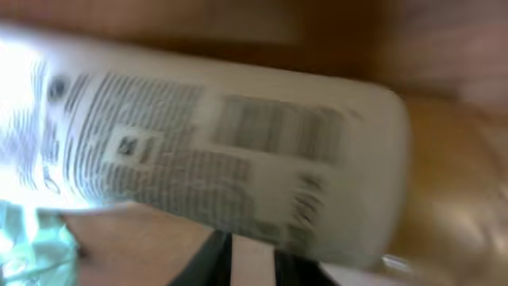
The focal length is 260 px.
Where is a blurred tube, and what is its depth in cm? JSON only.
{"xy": [238, 151], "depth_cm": 7.6}
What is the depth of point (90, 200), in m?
0.095
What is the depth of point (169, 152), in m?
0.080
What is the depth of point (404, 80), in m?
0.079
